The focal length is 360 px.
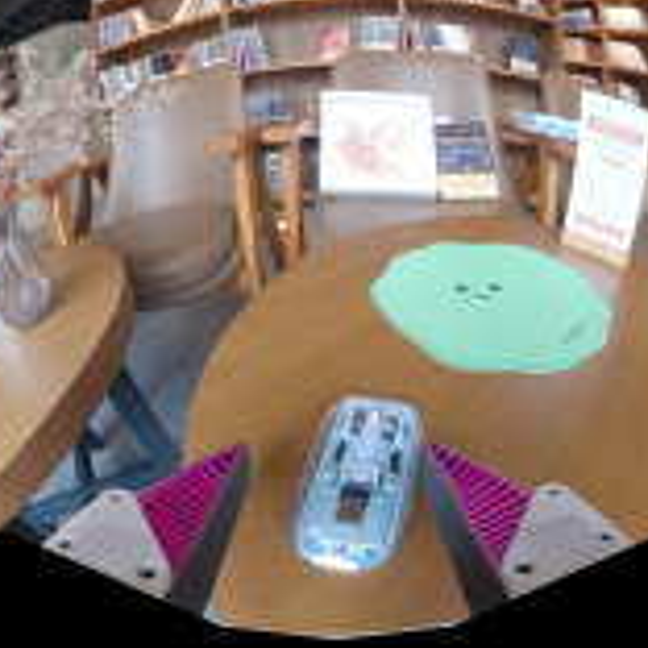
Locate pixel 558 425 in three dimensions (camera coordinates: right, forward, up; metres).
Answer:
(0.160, 0.205, -0.072)

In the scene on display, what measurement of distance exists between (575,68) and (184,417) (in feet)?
13.711

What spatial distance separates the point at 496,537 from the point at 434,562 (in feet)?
0.321

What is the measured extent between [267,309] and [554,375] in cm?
25.7

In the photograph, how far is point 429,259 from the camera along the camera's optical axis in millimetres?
386

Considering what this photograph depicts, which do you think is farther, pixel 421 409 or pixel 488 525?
pixel 421 409

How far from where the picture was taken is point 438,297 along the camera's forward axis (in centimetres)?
32.9

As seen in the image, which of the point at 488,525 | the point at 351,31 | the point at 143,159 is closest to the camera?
the point at 488,525

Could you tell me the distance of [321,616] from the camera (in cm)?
13.3

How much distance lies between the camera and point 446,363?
26.5cm

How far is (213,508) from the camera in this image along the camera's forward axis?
0.342ft

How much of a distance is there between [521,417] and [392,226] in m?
0.320

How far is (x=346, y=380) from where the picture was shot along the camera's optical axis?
261 mm

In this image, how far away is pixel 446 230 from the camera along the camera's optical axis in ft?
1.460

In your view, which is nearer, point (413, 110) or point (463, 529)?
point (463, 529)

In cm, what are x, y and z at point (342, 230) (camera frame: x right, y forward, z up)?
(3.6, 68.7, 18.0)

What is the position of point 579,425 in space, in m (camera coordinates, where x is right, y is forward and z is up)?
(0.178, 0.201, -0.074)

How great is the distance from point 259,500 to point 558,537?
164 mm

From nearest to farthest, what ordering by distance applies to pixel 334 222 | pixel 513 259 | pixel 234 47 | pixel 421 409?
1. pixel 421 409
2. pixel 513 259
3. pixel 334 222
4. pixel 234 47

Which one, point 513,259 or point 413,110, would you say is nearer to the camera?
point 513,259

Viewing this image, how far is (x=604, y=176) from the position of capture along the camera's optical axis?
1.075 feet

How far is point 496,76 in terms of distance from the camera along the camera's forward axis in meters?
1.603

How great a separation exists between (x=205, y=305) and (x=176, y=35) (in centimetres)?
167.8
